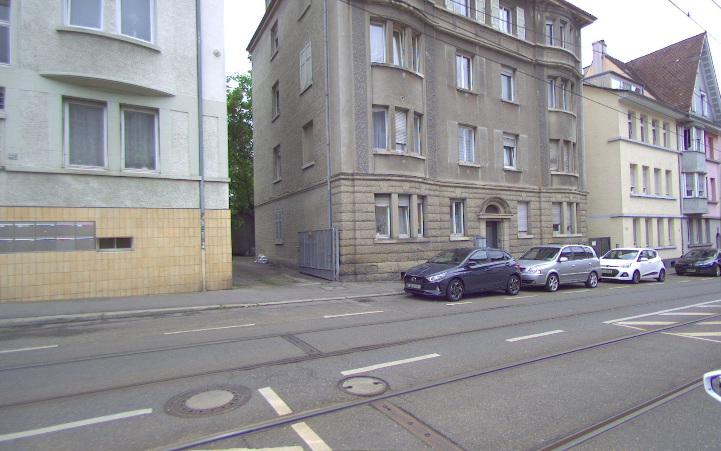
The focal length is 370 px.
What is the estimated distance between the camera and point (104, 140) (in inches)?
372

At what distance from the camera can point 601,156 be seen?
928 inches

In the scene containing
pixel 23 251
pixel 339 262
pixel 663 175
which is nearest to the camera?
pixel 23 251

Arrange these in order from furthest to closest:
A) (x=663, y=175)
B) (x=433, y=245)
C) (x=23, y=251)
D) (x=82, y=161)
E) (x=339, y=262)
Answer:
(x=663, y=175) → (x=433, y=245) → (x=339, y=262) → (x=82, y=161) → (x=23, y=251)

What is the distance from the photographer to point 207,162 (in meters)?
10.7

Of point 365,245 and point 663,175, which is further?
point 663,175

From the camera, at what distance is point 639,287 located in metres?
12.8

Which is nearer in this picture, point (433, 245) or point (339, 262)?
point (339, 262)

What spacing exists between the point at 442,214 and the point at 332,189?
505 cm

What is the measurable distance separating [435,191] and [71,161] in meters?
12.1

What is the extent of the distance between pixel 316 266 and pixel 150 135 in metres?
7.09

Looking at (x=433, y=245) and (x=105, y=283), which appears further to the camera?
(x=433, y=245)

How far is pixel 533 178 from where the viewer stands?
1923 centimetres

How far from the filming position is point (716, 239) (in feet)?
103

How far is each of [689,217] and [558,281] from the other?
876 inches

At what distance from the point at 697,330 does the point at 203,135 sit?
39.7ft

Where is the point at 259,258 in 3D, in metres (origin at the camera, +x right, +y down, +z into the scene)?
(-5.94, 1.66, 21.25)

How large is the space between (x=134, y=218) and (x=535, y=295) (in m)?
11.2

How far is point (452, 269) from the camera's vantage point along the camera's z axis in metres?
10.3

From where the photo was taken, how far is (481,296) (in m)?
10.6

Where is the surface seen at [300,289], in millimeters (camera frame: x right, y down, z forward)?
(-1859, 1745, 10959)

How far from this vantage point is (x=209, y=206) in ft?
34.8

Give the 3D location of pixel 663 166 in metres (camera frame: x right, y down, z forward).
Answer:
(21.42, -4.24, 26.37)
